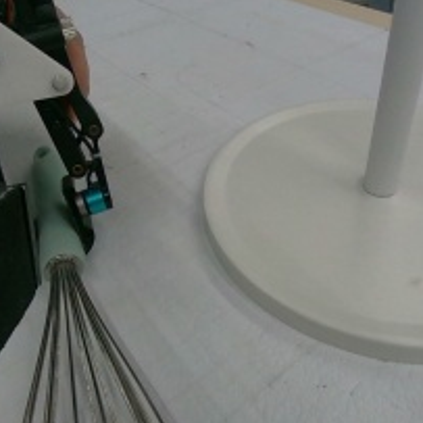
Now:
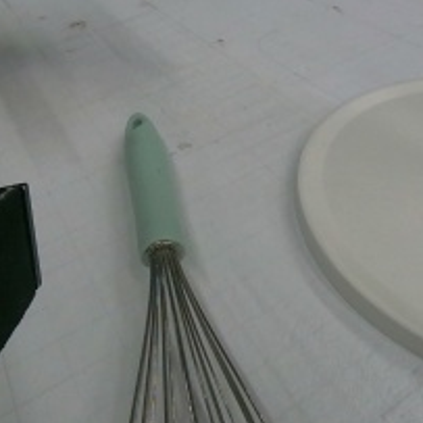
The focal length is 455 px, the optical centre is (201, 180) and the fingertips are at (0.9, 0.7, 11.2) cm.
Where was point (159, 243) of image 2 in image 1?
[58, 258]
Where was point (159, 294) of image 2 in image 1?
[57, 304]
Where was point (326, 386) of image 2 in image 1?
[222, 364]
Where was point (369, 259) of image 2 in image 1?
[263, 255]
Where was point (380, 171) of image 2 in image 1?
[276, 181]
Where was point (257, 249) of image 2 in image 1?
[164, 255]
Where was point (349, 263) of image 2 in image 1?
[245, 259]
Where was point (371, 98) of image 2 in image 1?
[272, 119]
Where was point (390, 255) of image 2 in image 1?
[281, 250]
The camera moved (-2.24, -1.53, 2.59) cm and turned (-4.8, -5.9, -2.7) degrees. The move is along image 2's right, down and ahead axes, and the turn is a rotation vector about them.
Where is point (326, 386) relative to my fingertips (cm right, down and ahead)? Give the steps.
Same point in image 1: (222, 364)
Lens distortion: small
Without the rotation = (222, 364) rotated by (4.8, 5.9, 2.7) degrees = (260, 324)
Disparity in x = 260 - 326 = -66 px
Pixels from centre = 260 - 201 = 59 px
Depth = (focal length · move right - pixels from centre · move ahead) / disparity = (455 · (-2.24) - 59 · 2.59) / (-66) = (-1019.2 - 152.81) / (-66) = -1172.01 / (-66) = 17.8 cm
Right of the camera = (x - centre x) · depth / focal length = (326 - 201) · 17.8 / 455 = 4.9 cm
Down from the camera = (y - centre y) · depth / focal length = (386 - 180) · 17.8 / 455 = 8.1 cm
From the fingertips = (right, down, depth) - fingertips = (4.9, 8.1, 17.8) - (0.9, 0.7, 11.2) = (4.0, 7.4, 6.6) cm
Would the fingertips close on that exact spot? no
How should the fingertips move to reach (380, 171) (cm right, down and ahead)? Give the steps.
Same point in image 1: (276, 181)
Lens distortion: small
Without the rotation = (276, 181) rotated by (4.8, 5.9, 2.7) degrees = (326, 147)
Disparity in x = 326 - 380 = -54 px
Pixels from centre = 326 - 201 = 125 px
Depth = (focal length · move right - pixels from centre · move ahead) / disparity = (455 · (-2.24) - 125 · 2.59) / (-54) = (-1019.2 - 323.75) / (-54) = -1342.95 / (-54) = 24.9 cm
Right of the camera = (x - centre x) · depth / focal length = (380 - 201) · 24.9 / 455 = 9.8 cm
Down from the camera = (y - centre y) · depth / focal length = (171 - 180) · 24.9 / 455 = -0.5 cm
From the fingertips = (right, down, depth) - fingertips = (9.8, -0.5, 24.9) - (0.9, 0.7, 11.2) = (8.9, -1.2, 13.7) cm
Would the fingertips close on that exact spot? no
